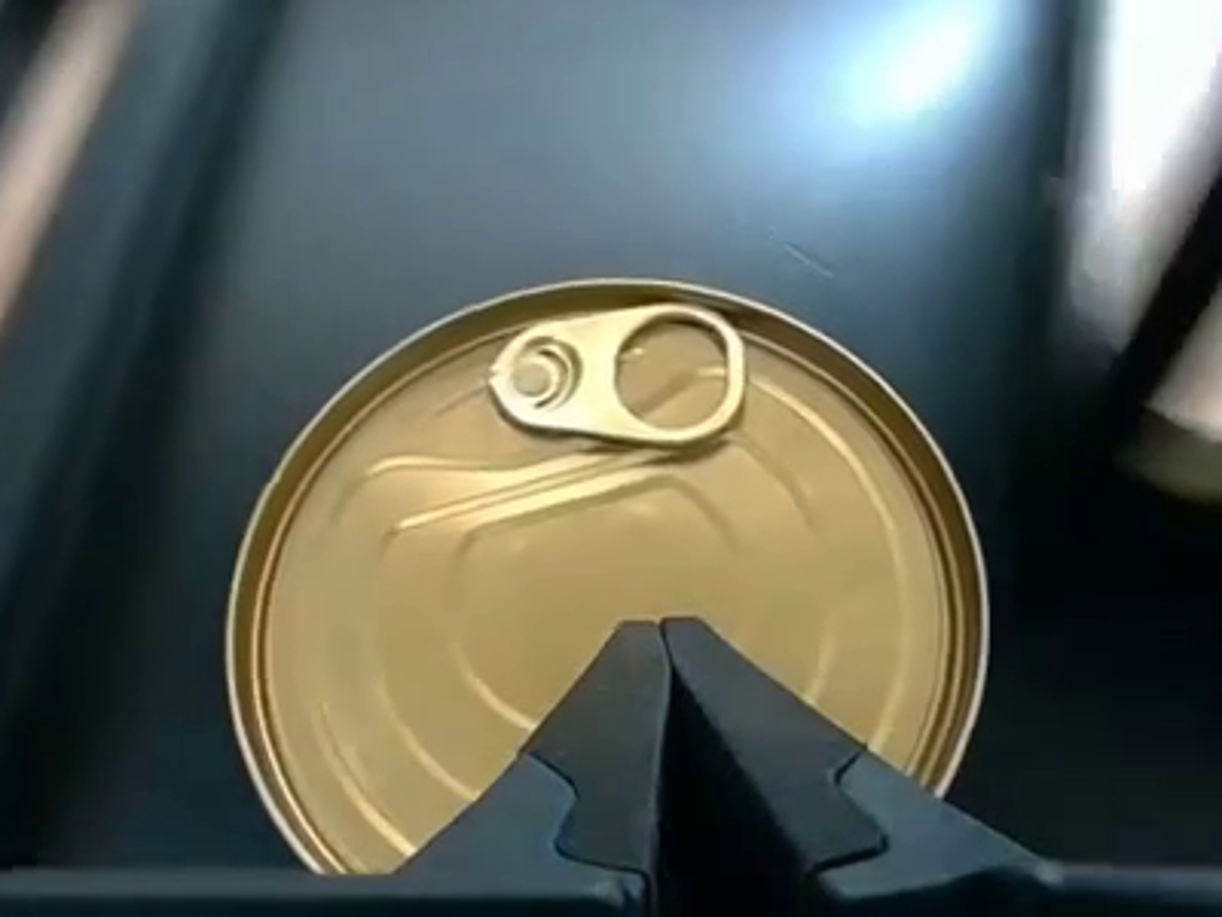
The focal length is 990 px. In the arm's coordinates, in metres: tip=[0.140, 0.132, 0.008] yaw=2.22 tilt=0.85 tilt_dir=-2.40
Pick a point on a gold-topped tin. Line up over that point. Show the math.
Gold-topped tin: pixel (612, 570)
Spot straight below the gripper: (675, 711)
Error right in the image ≈ -0.007 m
Error up in the image ≈ 0.014 m
Image right, in the arm's axes = (cos(yaw), sin(yaw)) = (cos(2.22), sin(2.22)) = (-0.605, 0.797)
Image up, in the arm's axes = (-sin(yaw), cos(yaw)) = (-0.797, -0.605)
Move = error right * image right + error up * image up = -0.007 * (-0.605, 0.797) + 0.014 * (-0.797, -0.605) = (-0.007, -0.014) m
New position = tip + move = (0.140, 0.132) + (-0.007, -0.014) = (0.133, 0.118) m
Length of the move = sqrt((-0.007)^2 + (-0.014)^2) = 0.016 m
Lined up already (within 0.02 m)? 0.016 < 0.02, so yes
